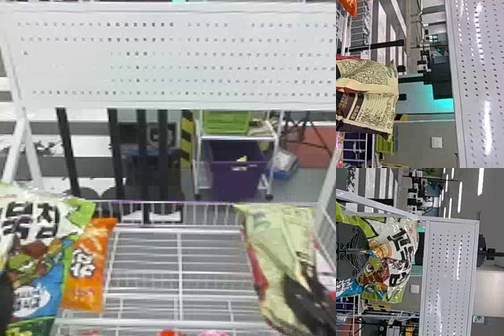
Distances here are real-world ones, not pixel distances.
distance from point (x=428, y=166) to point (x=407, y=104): 0.78 m
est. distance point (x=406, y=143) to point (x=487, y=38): 1.68 m
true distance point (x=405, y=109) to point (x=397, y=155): 0.58 m
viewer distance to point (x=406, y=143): 1.90 m
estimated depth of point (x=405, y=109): 2.13 m
